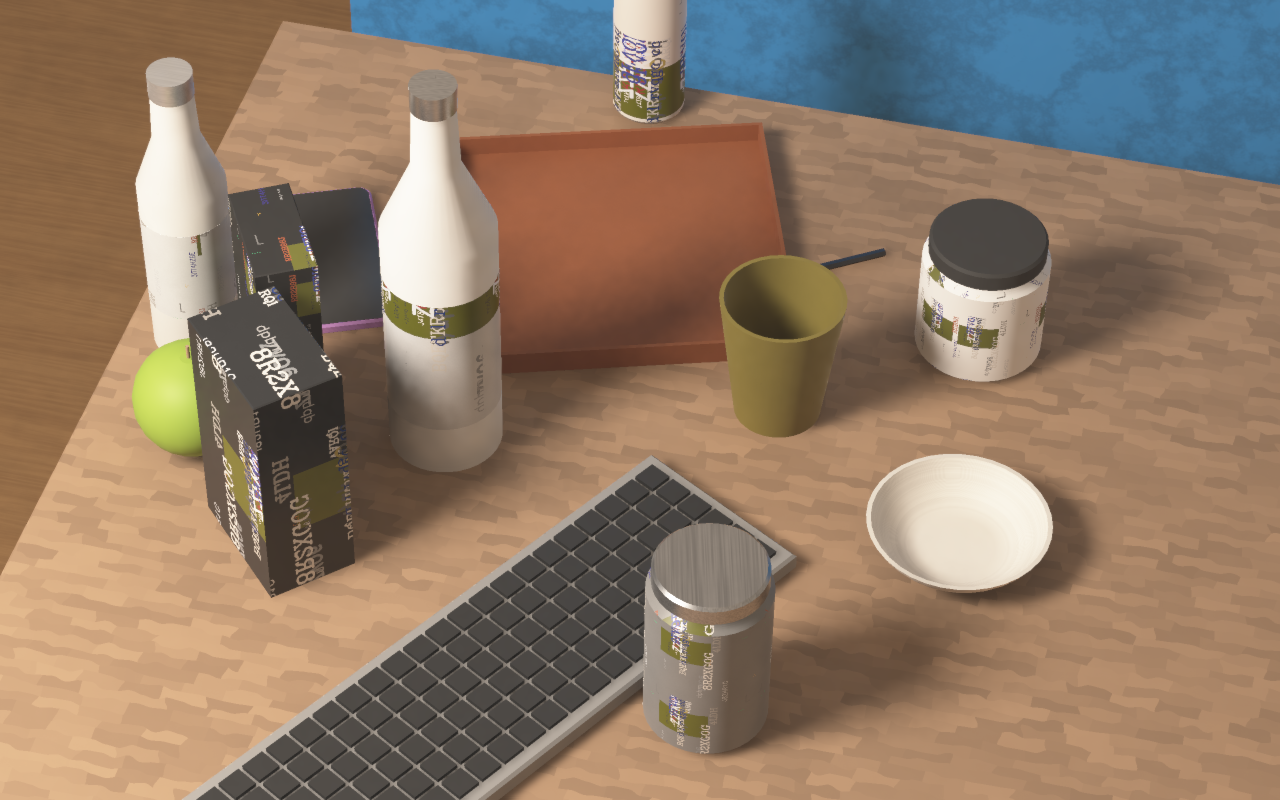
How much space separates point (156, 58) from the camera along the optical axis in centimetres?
393.5

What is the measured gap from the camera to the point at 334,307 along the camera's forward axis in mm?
2350

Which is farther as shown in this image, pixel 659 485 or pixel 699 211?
pixel 699 211

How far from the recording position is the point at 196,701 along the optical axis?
6.914 feet

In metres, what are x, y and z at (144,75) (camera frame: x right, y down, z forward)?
(-0.573, -0.375, 3.913)

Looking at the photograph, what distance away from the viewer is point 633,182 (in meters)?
2.455

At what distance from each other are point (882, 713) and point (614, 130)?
562 mm

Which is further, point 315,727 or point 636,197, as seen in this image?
point 636,197

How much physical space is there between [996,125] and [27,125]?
148.6 cm

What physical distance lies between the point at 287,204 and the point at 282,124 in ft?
1.117

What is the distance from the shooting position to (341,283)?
2368mm

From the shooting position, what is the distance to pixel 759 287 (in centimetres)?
226.6

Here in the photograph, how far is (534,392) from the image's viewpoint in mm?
2305

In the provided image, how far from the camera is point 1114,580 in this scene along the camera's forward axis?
2189 millimetres

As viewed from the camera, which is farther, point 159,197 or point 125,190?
point 125,190

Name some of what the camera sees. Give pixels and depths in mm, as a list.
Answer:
- jar (983,290): 2257 mm
- tray (622,240): 2411 mm

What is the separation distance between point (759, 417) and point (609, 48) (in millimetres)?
604

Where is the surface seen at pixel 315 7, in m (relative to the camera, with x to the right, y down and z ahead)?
(-0.384, -0.464, 4.006)
